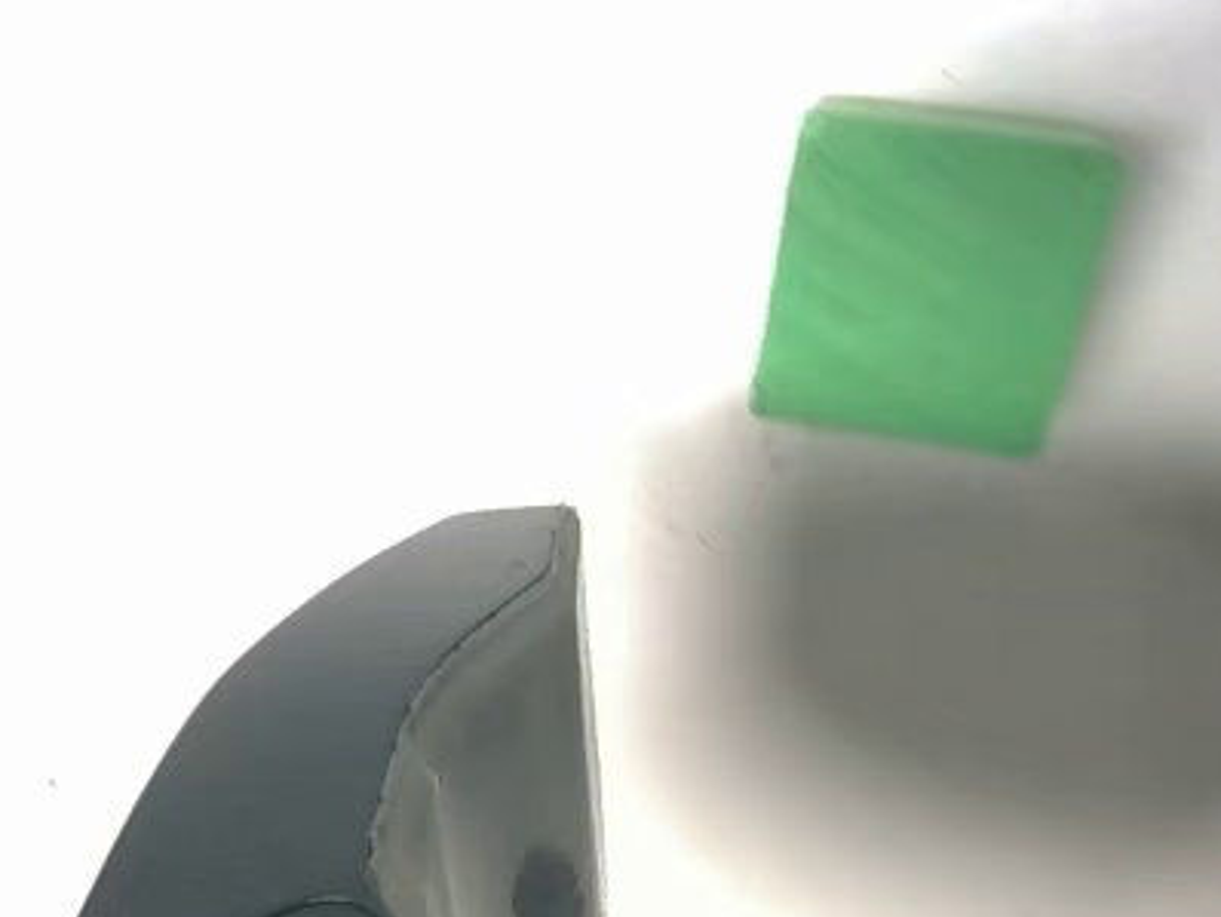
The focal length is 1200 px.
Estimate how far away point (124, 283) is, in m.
0.22
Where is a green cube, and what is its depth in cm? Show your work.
Pixel: (946, 231)
Opposite edges: (911, 435), (968, 115)
Apparent span = √((968 − 911)² + (435 − 115)²) = 325 px
True span ≈ 4.8 cm
Distance from the camera = focal length × true span ÷ apparent span = 1200 × 4.8 ÷ 325 = 17.7 cm
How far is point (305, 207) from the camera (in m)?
0.21
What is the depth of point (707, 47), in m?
0.18
